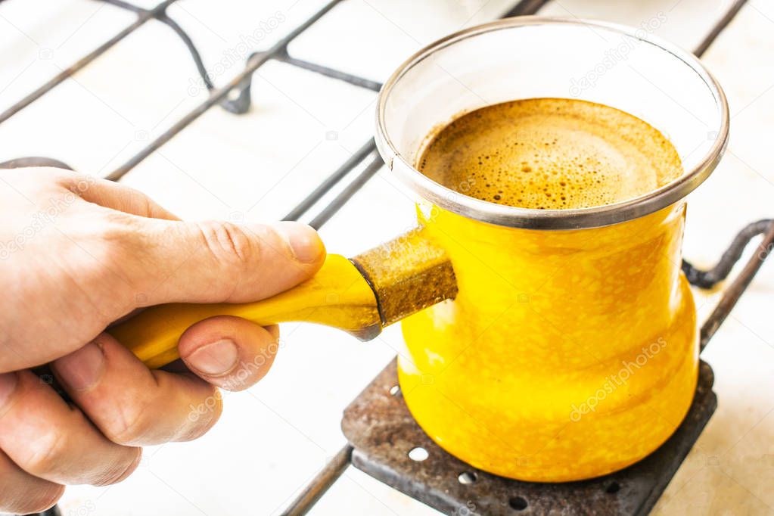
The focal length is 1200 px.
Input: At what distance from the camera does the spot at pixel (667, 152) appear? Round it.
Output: 32 cm.
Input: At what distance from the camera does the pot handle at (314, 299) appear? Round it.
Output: 28 cm.
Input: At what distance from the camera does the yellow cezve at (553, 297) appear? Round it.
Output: 29 cm.
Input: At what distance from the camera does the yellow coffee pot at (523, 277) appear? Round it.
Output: 29 cm.
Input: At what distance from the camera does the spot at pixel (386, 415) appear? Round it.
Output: 35 cm.
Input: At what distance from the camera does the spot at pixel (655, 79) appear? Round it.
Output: 31 cm.
